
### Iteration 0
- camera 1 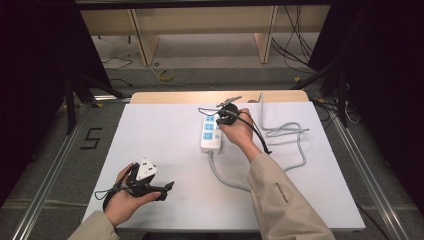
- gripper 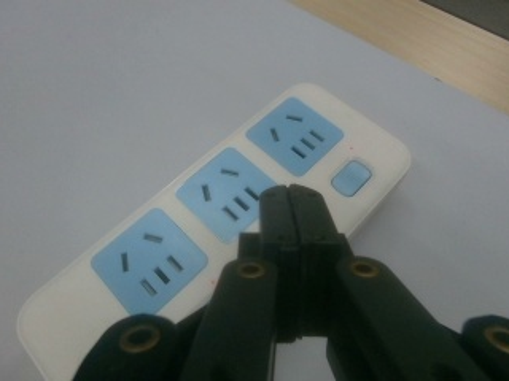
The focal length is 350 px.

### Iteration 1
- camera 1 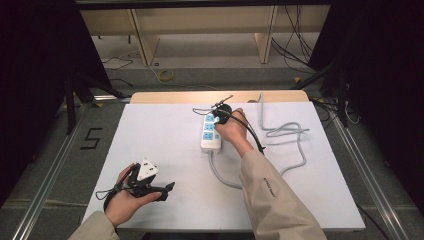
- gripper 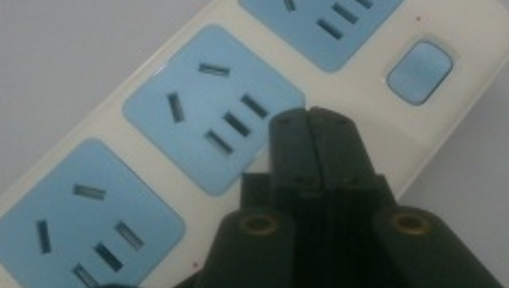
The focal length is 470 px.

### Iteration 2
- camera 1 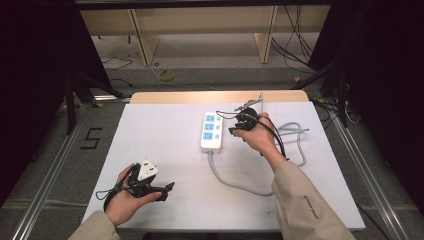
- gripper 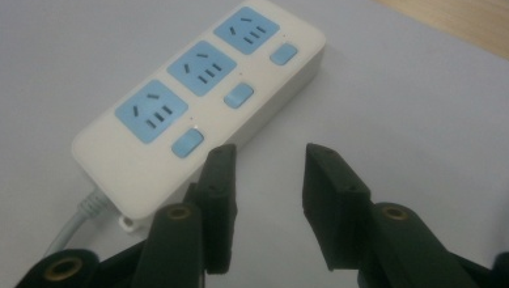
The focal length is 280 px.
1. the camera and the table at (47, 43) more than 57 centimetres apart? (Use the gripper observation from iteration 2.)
no
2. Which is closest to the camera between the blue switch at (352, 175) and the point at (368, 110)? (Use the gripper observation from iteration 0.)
the blue switch at (352, 175)
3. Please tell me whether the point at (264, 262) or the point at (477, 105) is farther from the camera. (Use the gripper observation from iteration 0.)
the point at (477, 105)
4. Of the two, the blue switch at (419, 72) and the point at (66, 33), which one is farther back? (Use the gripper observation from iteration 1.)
the point at (66, 33)
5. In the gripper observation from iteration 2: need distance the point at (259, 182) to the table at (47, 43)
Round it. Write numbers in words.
twenty-two centimetres
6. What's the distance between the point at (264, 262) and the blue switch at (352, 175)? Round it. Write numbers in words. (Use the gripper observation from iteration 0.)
nine centimetres
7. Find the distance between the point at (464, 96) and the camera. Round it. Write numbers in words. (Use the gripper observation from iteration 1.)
twelve centimetres
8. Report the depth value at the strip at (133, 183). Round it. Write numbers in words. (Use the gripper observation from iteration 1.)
eleven centimetres
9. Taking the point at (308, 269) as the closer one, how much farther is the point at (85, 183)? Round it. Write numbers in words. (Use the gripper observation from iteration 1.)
three centimetres
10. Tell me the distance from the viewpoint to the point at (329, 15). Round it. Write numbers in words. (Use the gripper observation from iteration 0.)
twenty-eight centimetres
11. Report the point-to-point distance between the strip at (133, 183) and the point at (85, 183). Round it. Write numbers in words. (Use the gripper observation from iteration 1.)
one centimetre
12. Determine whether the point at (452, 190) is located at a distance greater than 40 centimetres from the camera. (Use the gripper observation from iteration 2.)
no
